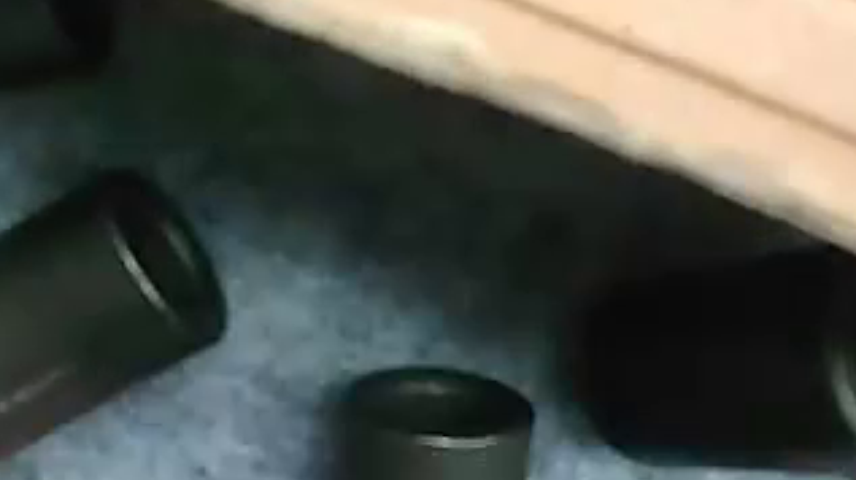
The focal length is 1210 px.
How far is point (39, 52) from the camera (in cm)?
9.5
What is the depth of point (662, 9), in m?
0.10
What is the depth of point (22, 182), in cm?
11.1
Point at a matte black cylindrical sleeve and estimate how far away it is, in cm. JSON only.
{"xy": [806, 357], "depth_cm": 8.5}
